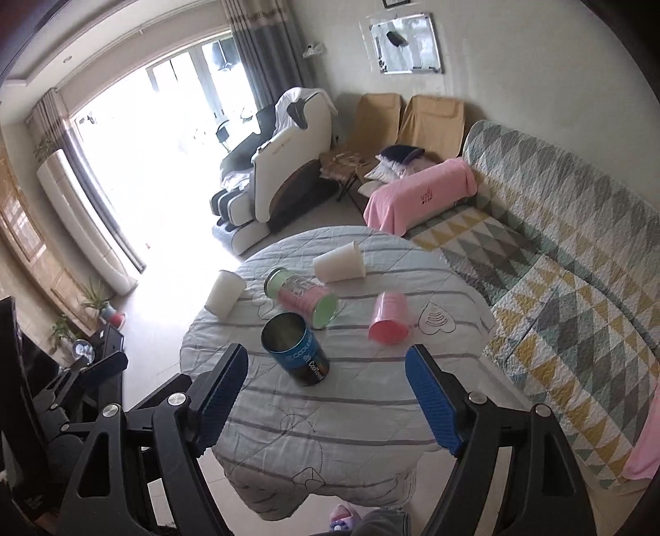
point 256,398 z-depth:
0.374 meters
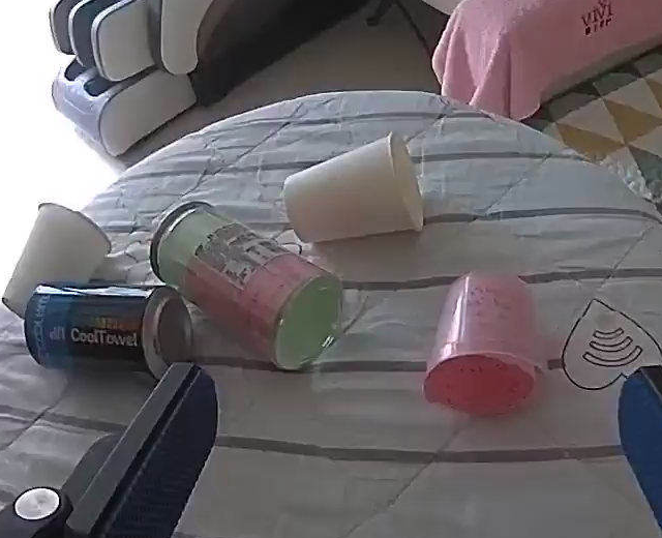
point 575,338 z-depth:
0.379 meters
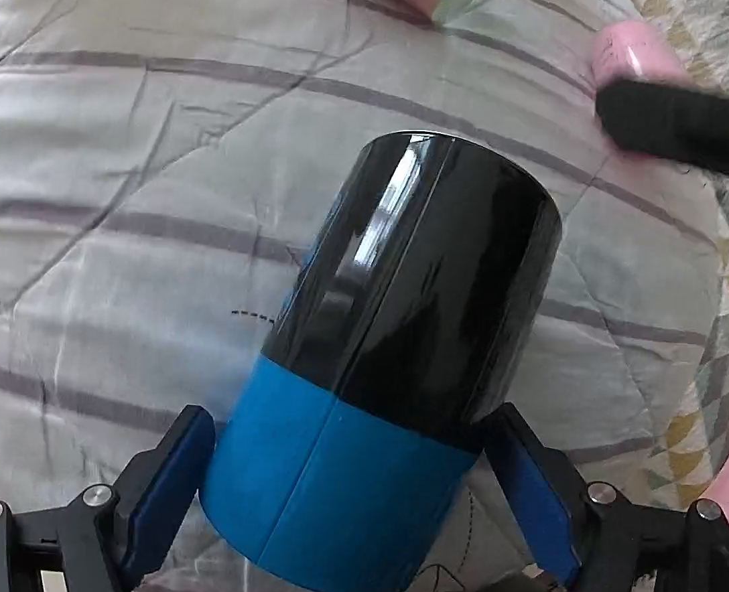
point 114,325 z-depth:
0.115 meters
